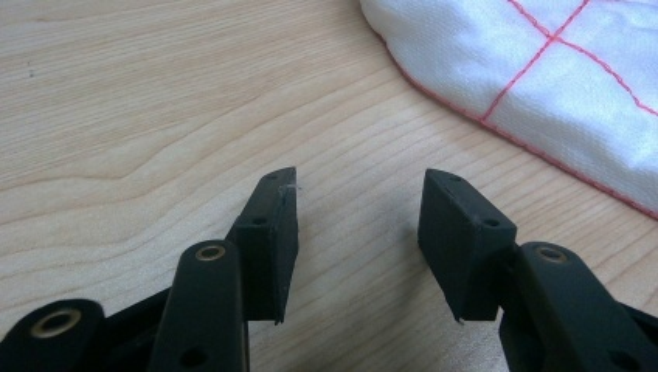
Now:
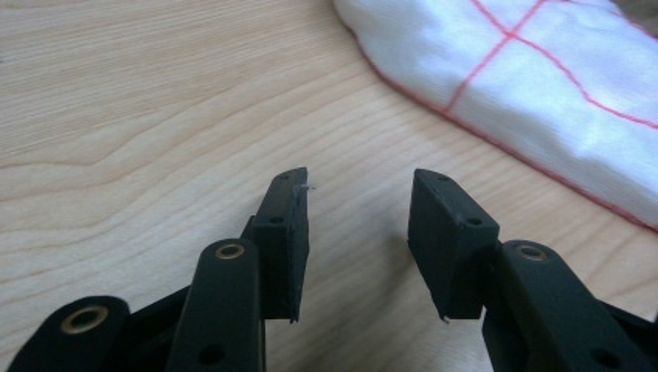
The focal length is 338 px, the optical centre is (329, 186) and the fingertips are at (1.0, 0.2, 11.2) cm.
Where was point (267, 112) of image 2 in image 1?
[296, 122]
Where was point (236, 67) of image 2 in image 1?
[262, 76]
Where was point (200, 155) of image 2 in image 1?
[229, 168]
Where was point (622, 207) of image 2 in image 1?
out of view
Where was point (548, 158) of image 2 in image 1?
[596, 169]
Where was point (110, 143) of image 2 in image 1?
[139, 156]
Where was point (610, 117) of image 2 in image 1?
out of view
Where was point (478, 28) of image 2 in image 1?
[519, 32]
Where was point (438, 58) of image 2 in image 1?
[475, 64]
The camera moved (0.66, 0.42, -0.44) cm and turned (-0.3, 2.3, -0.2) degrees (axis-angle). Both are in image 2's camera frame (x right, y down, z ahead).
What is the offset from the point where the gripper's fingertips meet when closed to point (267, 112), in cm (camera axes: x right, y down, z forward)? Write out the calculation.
Match in image 1: (296, 122)
Lens distortion: small
With the camera's turn undone = (296, 122) rotated by (0.3, -2.3, 0.2) degrees = (282, 120)
Parallax in x = 282 − 267 = 15 px
Pixels from centre = 282 − 329 = -47 px
Depth = (focal length × move right − pixels from centre × move ahead) / parallax = (338 × 0.66 − (-47) × (-0.44)) / 15 = (223.08 − 20.68) / 15 = 202.4 / 15 = 13.5 cm
Right of the camera = (x − centre x) × depth / focal length = (267 − 329) × 13.5 / 338 = -2.5 cm
Down from the camera = (y − centre y) × depth / focal length = (112 − 186) × 13.5 / 338 = -3.0 cm
Offset = (right, down, depth) − fingertips = (-2.5, -3.0, 13.5) − (1.0, 0.2, 11.2) = (-3.5, -3.2, 2.3) cm
Between the fingers? no
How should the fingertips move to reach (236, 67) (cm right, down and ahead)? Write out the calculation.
Match in image 1: (262, 76)
Lens distortion: small
With the camera's turn undone = (262, 76) rotated by (0.3, -2.3, 0.2) degrees = (248, 73)
Parallax in x = 248 − 236 = 12 px
Pixels from centre = 248 − 329 = -81 px
Depth = (focal length × move right − pixels from centre × move ahead) / parallax = (338 × 0.66 − (-81) × (-0.44)) / 12 = (223.08 − 35.64) / 12 = 187.44 / 12 = 15.6 cm
Right of the camera = (x − centre x) × depth / focal length = (236 − 329) × 15.6 / 338 = -4.3 cm
Down from the camera = (y − centre y) × depth / focal length = (67 − 186) × 15.6 / 338 = -5.5 cm
Offset = (right, down, depth) − fingertips = (-4.3, -5.5, 15.6) − (1.0, 0.2, 11.2) = (-5.3, -5.7, 4.4) cm
Between the fingers? no
